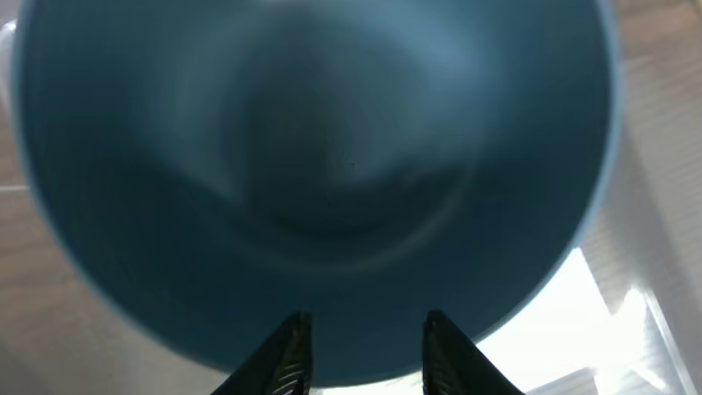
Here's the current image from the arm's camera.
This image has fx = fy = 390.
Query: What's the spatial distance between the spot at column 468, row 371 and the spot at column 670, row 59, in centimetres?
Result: 21 centimetres.
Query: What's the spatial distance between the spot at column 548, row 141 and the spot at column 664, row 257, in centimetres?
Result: 10 centimetres.
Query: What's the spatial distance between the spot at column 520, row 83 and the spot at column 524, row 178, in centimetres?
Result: 4 centimetres.
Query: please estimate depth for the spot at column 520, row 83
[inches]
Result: 6 inches.
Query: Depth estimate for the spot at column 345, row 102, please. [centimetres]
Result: 17 centimetres.
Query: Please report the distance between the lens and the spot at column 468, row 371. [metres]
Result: 0.06 metres.
